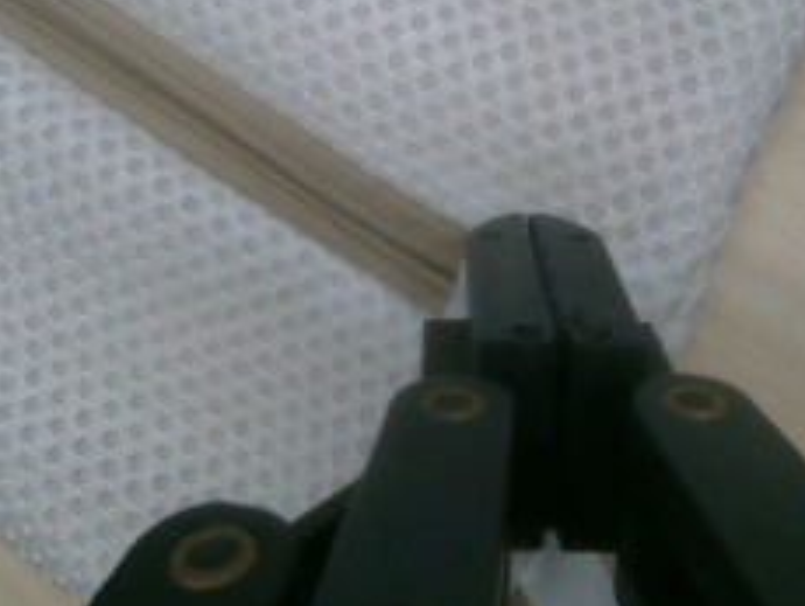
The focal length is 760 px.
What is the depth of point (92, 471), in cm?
11.1
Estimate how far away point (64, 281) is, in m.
0.126
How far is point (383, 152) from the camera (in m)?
0.108
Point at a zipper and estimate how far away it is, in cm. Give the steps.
Position in the image: (78, 33)
Edge pixels: (68, 76), (112, 9)
Size in pixels = √((112 - 68)² + (76 - 9)²) = 80 px
True size ≈ 1.4 cm
Distance from the camera = focal length × true size / size in pixels = 760 × 1.4 / 80 = 13.3 cm
